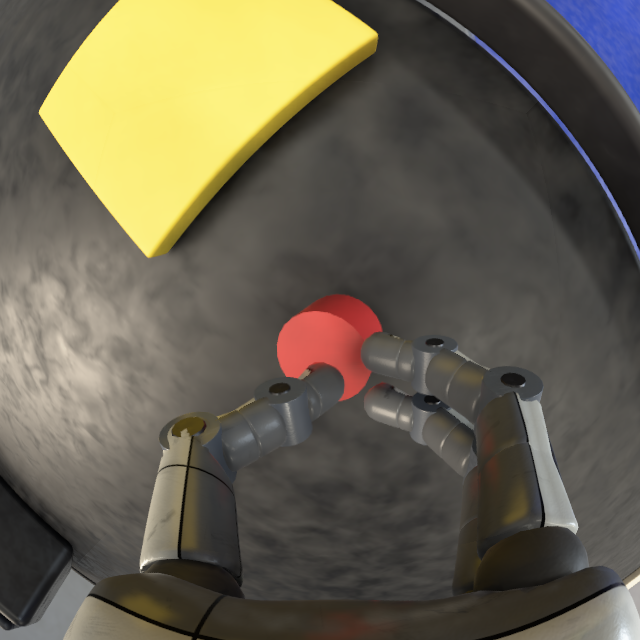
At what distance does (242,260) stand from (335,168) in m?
0.07

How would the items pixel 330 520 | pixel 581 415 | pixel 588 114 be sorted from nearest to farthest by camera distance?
1. pixel 588 114
2. pixel 581 415
3. pixel 330 520

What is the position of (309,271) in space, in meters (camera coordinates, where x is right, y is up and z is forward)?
(-0.006, 0.028, 0.173)

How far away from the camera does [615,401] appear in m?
0.18

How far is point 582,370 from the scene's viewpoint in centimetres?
17.6

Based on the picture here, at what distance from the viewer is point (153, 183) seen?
14.1cm

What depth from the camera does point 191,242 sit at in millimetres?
173

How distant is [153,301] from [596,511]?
571 millimetres

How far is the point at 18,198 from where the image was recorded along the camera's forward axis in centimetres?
16.9

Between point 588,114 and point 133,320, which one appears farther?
point 133,320

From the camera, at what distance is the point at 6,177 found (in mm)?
163

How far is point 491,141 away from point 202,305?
205 mm

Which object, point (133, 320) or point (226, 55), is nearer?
point (226, 55)

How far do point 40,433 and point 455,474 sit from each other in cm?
49.6

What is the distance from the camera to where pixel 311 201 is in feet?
0.52

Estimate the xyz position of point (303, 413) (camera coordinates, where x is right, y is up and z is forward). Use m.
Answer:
(-0.006, -0.031, 0.099)

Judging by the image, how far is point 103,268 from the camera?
18.4cm

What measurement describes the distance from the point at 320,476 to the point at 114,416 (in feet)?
0.64

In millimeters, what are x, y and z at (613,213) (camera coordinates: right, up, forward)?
(210, 76, 137)

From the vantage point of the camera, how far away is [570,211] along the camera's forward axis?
0.467 ft

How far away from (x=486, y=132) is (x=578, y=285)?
12.0cm

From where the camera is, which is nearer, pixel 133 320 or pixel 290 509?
pixel 133 320

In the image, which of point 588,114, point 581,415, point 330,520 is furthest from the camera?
point 330,520
